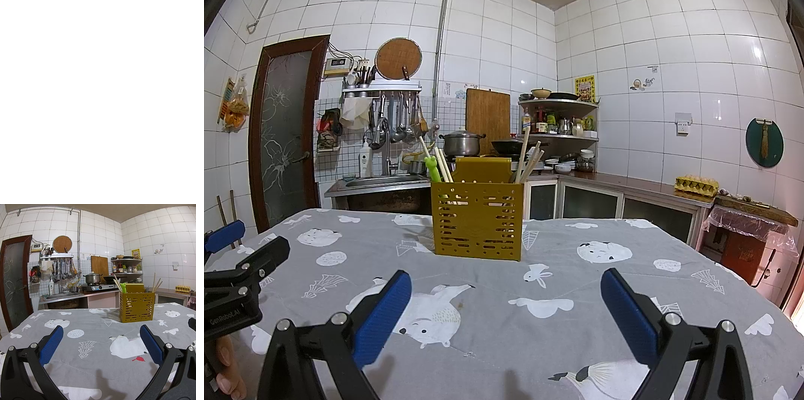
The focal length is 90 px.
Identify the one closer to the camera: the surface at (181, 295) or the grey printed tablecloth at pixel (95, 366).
the grey printed tablecloth at pixel (95, 366)
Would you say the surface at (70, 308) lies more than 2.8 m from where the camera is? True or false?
false
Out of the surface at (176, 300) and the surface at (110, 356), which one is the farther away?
the surface at (176, 300)
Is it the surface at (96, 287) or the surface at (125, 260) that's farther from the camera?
the surface at (125, 260)
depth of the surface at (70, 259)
1.465 m
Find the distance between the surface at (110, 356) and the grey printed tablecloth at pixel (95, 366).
0.050 m
